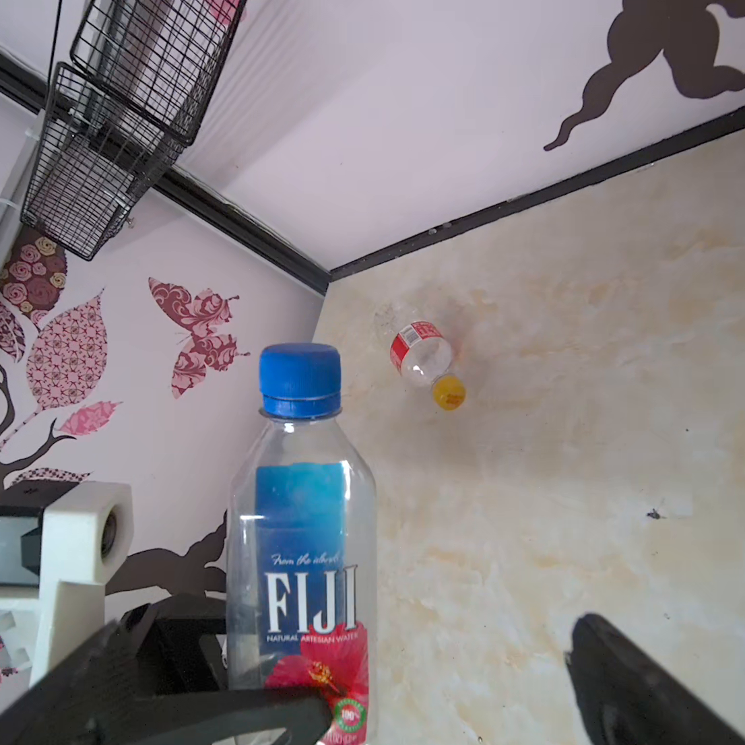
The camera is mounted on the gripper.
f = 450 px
1. whats the distance to the small bottle near <421, 353> from the gripper fingers
(Unit: mm) Reply in plain English.
Distance is 398 millimetres.
